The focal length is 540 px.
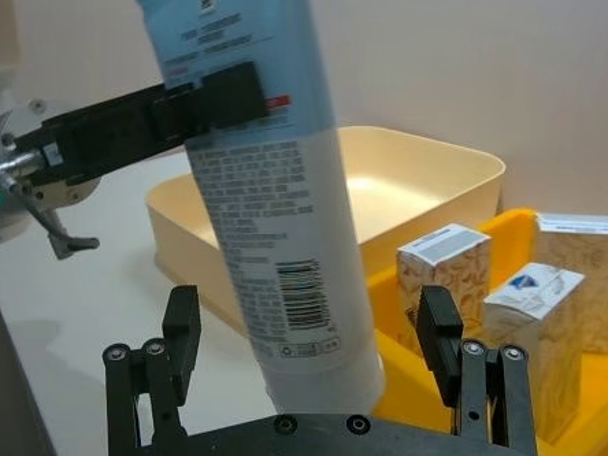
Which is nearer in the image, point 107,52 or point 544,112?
point 544,112

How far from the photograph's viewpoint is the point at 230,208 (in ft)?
0.620

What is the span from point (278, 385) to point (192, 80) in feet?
0.393

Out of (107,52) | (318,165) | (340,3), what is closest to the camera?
(318,165)

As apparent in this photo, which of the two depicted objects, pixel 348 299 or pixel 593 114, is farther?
pixel 593 114

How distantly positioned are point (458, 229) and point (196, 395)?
231 millimetres

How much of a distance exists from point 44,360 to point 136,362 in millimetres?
363

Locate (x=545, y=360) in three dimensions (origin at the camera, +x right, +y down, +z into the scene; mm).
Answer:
(135, 74, 311)

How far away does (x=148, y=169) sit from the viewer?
0.813 meters

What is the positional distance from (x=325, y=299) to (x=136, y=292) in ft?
1.254

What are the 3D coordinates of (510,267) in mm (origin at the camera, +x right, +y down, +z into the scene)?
(187, 36, 502)

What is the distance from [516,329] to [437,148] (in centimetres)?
38.0

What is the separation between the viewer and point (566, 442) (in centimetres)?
26.7

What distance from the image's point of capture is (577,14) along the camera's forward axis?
485 mm

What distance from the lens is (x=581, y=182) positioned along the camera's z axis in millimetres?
539

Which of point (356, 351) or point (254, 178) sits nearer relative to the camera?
point (254, 178)

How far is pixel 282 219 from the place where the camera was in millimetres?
181

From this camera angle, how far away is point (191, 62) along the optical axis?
7.08 inches

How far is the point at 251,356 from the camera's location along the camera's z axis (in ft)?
1.444

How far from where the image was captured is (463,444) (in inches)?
4.73

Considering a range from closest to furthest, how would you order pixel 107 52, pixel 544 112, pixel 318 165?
pixel 318 165
pixel 544 112
pixel 107 52

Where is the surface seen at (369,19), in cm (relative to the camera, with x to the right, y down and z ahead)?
(8.4, -27.1, 68.9)

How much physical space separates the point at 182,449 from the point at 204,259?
0.362m
